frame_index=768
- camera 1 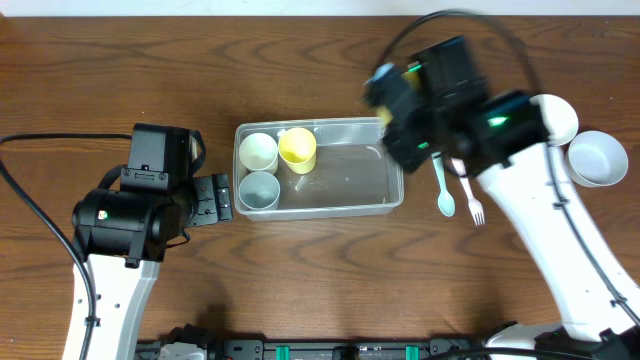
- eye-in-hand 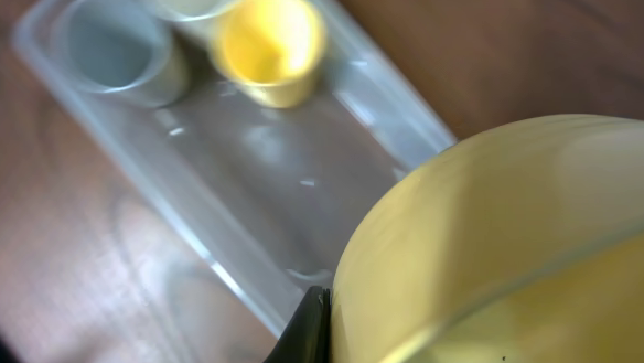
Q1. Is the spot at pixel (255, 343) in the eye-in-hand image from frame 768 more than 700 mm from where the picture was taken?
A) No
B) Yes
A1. A)

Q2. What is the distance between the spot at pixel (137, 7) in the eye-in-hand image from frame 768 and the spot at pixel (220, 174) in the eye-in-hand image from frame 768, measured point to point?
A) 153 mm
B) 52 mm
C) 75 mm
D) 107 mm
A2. A)

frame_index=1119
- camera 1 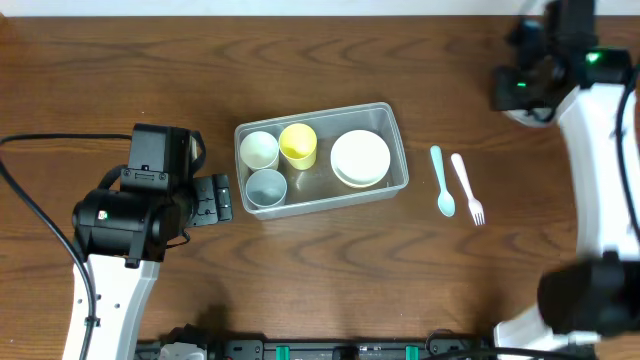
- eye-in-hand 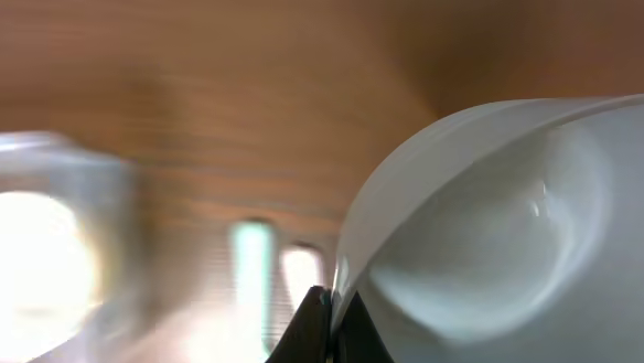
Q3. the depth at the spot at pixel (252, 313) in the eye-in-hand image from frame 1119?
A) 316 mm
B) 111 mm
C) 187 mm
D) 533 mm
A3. A)

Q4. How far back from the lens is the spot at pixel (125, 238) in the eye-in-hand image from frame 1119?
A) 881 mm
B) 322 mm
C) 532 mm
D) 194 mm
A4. B)

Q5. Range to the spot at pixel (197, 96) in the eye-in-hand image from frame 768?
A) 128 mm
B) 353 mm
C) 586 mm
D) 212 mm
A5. B)

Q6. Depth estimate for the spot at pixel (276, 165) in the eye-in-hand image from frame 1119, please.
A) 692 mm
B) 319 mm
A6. B)

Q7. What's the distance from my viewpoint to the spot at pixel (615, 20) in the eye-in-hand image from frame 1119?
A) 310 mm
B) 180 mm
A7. A)

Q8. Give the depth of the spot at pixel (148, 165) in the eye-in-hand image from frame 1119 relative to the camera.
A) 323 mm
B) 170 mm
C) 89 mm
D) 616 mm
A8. A)

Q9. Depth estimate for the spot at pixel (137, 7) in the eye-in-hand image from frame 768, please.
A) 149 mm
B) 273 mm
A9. B)

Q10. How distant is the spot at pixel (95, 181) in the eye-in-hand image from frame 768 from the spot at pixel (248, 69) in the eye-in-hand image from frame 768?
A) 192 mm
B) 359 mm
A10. A)

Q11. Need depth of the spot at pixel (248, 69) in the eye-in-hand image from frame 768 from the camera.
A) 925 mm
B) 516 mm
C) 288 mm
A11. C)

